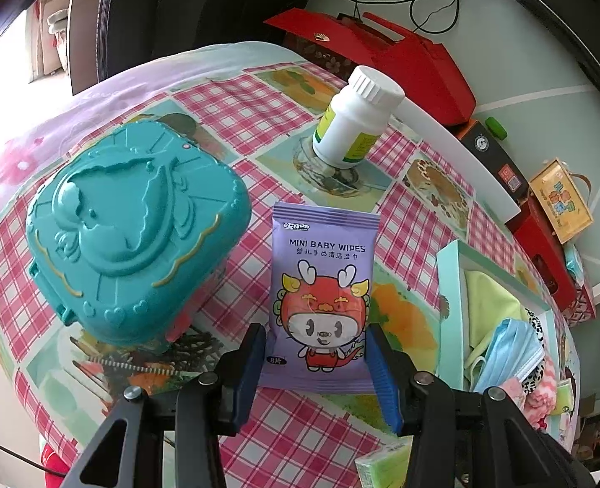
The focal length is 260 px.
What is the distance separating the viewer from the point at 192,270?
76 millimetres

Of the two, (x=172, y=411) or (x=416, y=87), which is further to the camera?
(x=416, y=87)

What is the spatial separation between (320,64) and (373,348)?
0.692 metres

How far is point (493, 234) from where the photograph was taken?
0.329m

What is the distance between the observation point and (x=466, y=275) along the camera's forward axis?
24.2cm

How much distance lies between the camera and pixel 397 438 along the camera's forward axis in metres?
0.137

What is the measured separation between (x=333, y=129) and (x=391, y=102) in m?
0.061

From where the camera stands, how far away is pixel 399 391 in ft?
0.220

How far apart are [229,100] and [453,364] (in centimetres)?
33.8

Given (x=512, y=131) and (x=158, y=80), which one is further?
(x=512, y=131)

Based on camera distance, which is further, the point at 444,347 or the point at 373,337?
the point at 444,347

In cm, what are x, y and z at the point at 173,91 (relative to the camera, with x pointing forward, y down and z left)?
(22.9, -17.5, 14.4)

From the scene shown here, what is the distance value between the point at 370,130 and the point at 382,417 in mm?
236

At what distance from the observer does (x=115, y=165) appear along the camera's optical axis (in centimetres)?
7.4

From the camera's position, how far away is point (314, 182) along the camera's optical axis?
0.777 feet

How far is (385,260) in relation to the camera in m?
0.215

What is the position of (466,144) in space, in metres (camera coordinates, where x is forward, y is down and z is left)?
(0.387, -0.195, -0.309)
